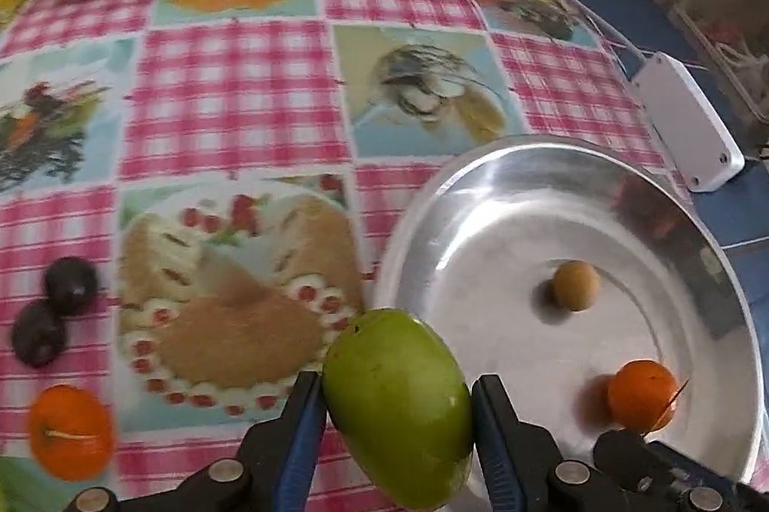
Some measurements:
Query: In image coordinates, must the green mango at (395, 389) move up or down to reach the metal tray at (474, 254)?
Result: up
Query: Check this for me: is the green mango wider than 17 mm? (yes/no)
Result: Yes.
Query: Looking at the green mango, would the metal tray at (474, 254) have to come closer to the camera or go farther from it to end up there?
Result: closer
